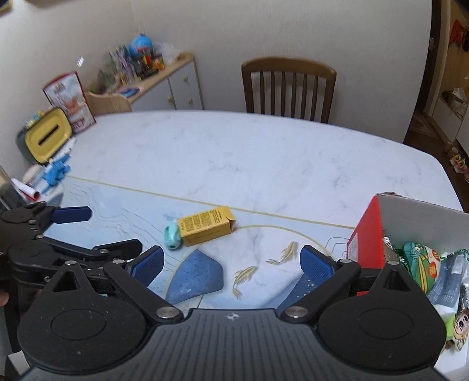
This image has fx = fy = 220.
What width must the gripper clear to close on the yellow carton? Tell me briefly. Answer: Around 4.1 cm, I'd say.
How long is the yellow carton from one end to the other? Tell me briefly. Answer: It comes to about 7.8 cm.
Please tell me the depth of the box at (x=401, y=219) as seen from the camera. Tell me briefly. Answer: It's 21.8 cm away.
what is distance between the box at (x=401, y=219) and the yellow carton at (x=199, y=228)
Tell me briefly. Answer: Close to 27.4 cm.
